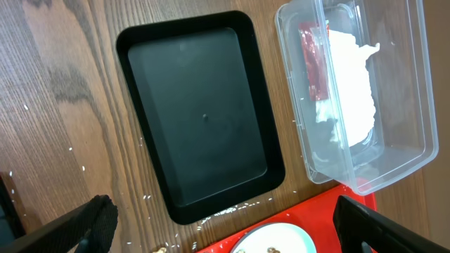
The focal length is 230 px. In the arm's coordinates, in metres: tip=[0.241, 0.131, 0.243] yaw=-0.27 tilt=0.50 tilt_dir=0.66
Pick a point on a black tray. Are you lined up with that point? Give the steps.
Black tray: pixel (190, 59)
Where the gripper would land: (170, 139)
Gap right in the image ≈ 0.030 m
Gap up in the image ≈ 0.120 m
Image right, in the arm's axes = (cos(yaw), sin(yaw)) = (cos(-0.27), sin(-0.27)) = (0.964, -0.267)
Image up, in the arm's axes = (-sin(yaw), cos(yaw)) = (0.267, 0.964)
Move = gap right × image right + gap up × image up = 0.030 × (0.964, -0.267) + 0.120 × (0.267, 0.964) = (0.061, 0.108) m
New position = tip + move = (0.241, 0.131) + (0.061, 0.108) = (0.302, 0.239) m
Distance to move = √(0.061² + 0.108²) = 0.124 m
Lined up (within 0.02 m)? 0.124 ≥ 0.02, so no
